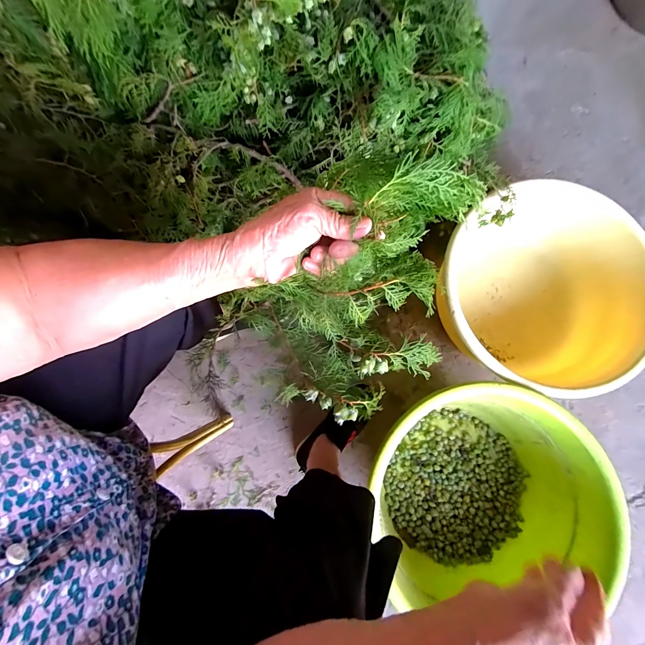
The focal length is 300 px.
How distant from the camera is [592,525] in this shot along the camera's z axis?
0.557 m

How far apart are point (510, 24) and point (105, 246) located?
1.244m

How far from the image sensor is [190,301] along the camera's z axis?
28.2cm

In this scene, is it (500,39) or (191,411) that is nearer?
(191,411)

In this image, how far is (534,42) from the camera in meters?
0.876

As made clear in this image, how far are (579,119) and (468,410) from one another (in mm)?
887

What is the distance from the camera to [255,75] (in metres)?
0.503

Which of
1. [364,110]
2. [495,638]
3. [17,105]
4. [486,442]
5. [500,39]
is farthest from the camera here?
[500,39]

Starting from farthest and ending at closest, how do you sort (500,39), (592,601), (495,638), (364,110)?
(500,39) > (364,110) > (592,601) > (495,638)

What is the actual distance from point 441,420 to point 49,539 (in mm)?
698

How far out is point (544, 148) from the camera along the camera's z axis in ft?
2.783

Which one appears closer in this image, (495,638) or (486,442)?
(495,638)

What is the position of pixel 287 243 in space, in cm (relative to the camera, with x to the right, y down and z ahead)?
(-3.0, -6.8, 25.9)

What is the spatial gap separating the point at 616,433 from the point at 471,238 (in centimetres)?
60.4

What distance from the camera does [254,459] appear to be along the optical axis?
0.708m

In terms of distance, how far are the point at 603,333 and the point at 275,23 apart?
33.69 inches

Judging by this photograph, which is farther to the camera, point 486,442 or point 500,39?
point 500,39

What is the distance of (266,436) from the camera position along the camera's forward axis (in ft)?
2.354

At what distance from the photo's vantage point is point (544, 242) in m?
0.729

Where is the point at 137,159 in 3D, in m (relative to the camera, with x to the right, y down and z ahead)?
(-0.343, -0.301, 0.556)

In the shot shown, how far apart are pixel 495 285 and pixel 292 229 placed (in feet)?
2.326

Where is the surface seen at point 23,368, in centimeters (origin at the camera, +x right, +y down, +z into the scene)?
(-25.5, 3.9, 25.7)

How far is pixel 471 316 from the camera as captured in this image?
0.764 m
